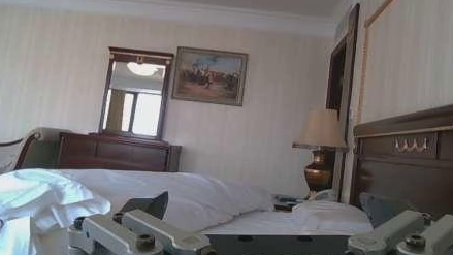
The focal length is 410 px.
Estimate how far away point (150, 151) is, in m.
3.931
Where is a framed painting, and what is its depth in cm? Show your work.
Position in the image: (211, 75)
Opposite edges: (176, 72), (245, 80)
Span in pixels = √((245 - 176)² + (80 - 72)²) = 69 px
True span ≈ 76.0 cm
Distance = focal length · true span / span in pixels = 410 · 76.0 / 69 = 451.6 cm
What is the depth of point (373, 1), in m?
2.908
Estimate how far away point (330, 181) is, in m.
3.127
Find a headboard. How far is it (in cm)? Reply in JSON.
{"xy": [414, 158], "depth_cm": 167.2}
